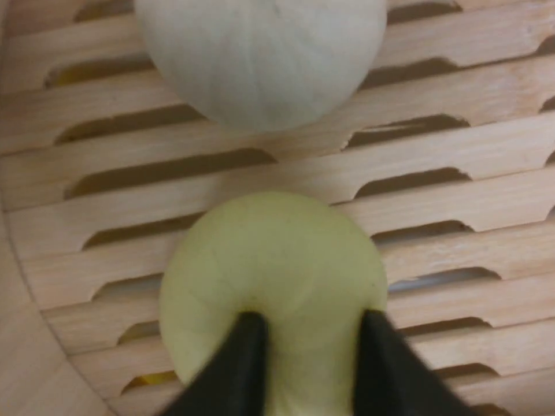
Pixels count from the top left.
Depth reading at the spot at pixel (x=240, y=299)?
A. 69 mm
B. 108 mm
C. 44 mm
B

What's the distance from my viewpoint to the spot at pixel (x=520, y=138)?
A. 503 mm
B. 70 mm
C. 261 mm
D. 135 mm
D

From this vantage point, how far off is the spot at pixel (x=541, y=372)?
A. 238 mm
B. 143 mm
B

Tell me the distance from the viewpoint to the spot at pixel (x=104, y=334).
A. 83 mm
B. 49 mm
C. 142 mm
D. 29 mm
C

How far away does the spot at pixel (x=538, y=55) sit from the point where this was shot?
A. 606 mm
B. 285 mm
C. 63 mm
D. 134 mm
D

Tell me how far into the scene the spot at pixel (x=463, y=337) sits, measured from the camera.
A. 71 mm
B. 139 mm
B

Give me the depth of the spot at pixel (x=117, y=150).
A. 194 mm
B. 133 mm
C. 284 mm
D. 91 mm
B

